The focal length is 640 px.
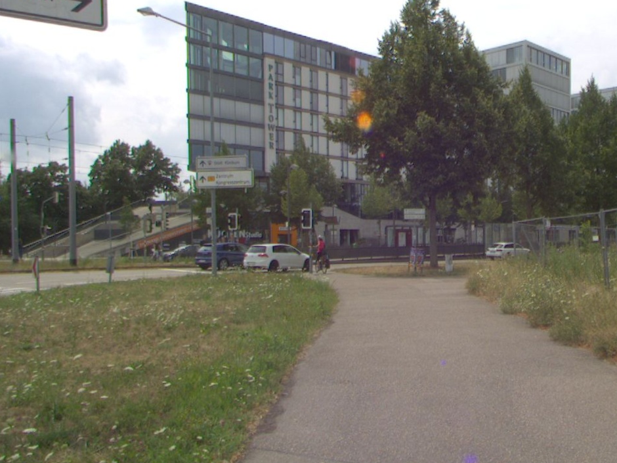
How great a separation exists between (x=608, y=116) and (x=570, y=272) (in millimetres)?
38112

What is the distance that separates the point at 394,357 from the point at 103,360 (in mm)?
3439

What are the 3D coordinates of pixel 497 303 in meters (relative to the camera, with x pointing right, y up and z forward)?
(4.36, -1.60, 14.33)

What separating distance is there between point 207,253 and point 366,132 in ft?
35.6

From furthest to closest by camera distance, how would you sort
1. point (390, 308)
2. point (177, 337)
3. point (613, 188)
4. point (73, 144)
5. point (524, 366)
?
point (613, 188)
point (73, 144)
point (390, 308)
point (177, 337)
point (524, 366)

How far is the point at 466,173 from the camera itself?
1326 inches

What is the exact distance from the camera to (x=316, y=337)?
34.0 feet

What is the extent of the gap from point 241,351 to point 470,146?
27.1 meters

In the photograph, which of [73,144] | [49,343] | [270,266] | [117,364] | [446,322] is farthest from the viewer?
[73,144]

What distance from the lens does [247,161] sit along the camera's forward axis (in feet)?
87.5

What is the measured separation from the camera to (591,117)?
152ft

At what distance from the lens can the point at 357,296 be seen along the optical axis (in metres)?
18.1

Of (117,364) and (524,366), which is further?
(117,364)

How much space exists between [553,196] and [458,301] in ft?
88.7

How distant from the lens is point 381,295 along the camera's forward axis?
17734 mm

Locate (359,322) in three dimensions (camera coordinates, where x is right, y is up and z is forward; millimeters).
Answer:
(968, -1638, 11982)

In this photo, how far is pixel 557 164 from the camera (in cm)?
4046

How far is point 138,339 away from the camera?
8.68 metres

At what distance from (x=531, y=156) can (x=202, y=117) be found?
50.8m

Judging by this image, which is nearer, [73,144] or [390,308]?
[390,308]

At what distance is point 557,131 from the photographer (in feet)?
131

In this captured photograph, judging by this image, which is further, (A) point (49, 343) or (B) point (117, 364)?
(A) point (49, 343)

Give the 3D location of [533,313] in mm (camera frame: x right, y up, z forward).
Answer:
(3903, -1361, 10685)
